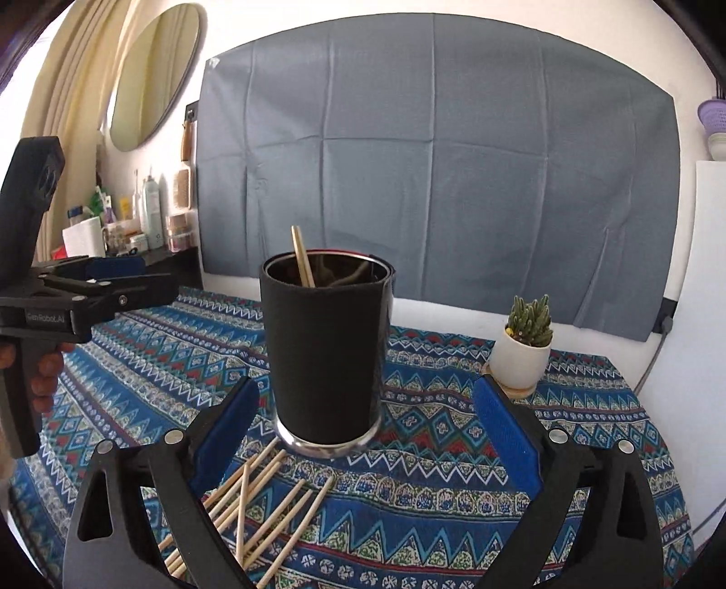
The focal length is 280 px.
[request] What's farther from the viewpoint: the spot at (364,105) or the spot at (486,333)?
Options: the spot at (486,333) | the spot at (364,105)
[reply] the spot at (486,333)
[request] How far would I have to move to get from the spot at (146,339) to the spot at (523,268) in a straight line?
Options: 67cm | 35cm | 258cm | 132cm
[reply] 67cm
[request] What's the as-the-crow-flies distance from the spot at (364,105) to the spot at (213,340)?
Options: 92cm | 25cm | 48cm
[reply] 48cm
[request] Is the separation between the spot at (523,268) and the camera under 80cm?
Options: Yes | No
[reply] Yes
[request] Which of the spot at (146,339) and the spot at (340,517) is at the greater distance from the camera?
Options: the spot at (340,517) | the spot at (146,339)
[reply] the spot at (146,339)
